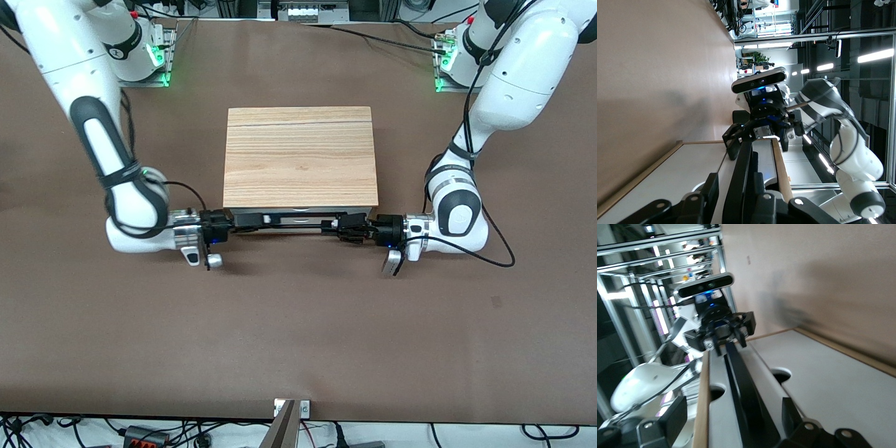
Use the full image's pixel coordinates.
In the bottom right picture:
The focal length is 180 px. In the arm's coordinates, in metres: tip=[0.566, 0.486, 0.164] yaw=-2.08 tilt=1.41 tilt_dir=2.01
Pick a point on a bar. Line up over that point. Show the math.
Bar: at (742, 388)
Spot straight below the gripper: (889, 354)
Error right in the image: about -0.005 m
Error up in the image: about 0.023 m (as if seen from straight overhead; perspective puts the point's pixel below the landing spot)
Image right, in the arm's axes = (cos(yaw), sin(yaw)) = (cos(-2.08), sin(-2.08)) = (-0.487, -0.873)
Image up, in the arm's axes = (-sin(yaw), cos(yaw)) = (0.873, -0.487)
Move = error right * image right + error up * image up = -0.005 * (-0.487, -0.873) + 0.023 * (0.873, -0.487) = (0.023, -0.007) m
New position = tip + move = (0.566, 0.486) + (0.023, -0.007) = (0.589, 0.479) m
Distance to move = sqrt(0.023^2 + (-0.007)^2) = 0.024 m
Lined up already (within 0.02 m)? 0.024 >= 0.02, so no
